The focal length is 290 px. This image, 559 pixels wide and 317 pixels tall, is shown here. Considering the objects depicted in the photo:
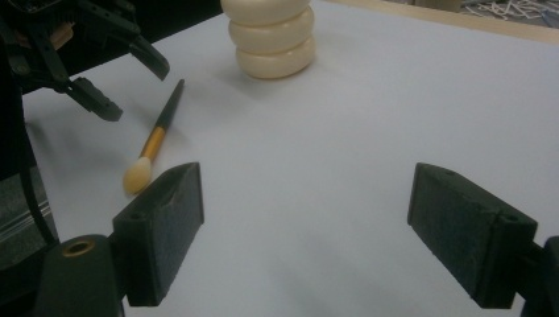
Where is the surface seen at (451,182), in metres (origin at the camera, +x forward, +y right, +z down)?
(0.083, 0.050, 0.007)

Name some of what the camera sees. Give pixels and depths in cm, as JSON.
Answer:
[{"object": "cup", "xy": [274, 40], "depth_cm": 31.3}]

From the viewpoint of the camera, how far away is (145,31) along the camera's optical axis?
54.1 cm

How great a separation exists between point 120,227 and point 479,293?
88mm

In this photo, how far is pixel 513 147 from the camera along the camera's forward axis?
0.749ft

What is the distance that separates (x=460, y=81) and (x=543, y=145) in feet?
0.340

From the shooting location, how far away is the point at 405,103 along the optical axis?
0.285 m

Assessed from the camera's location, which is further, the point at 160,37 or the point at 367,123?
the point at 160,37

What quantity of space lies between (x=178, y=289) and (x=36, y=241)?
1217 mm

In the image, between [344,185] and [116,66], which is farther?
[116,66]

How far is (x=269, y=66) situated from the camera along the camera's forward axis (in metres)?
0.335

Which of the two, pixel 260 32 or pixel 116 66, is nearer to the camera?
pixel 260 32

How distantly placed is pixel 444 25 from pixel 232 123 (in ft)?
1.061

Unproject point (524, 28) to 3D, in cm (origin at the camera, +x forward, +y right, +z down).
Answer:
(39.9, 34.3, -18.2)

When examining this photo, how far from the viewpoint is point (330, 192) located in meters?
0.224

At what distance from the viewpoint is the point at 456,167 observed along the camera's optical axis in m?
0.223

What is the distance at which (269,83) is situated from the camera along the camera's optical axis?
34.5 cm

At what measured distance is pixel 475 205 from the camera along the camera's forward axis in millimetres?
72
